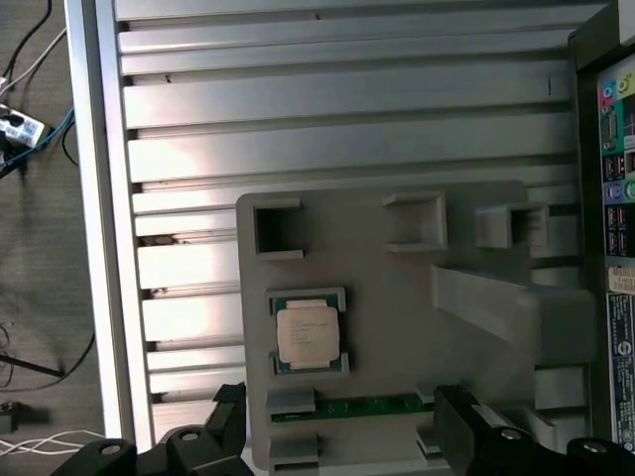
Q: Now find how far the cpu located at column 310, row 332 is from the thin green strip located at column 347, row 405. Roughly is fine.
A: Around 6 cm.
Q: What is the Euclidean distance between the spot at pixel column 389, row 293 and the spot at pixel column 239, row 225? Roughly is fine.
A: Approximately 12 cm.
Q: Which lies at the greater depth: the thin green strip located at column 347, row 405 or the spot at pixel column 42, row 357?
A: The spot at pixel column 42, row 357 is farther.
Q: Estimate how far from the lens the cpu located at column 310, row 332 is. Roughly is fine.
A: 27 cm from the camera.
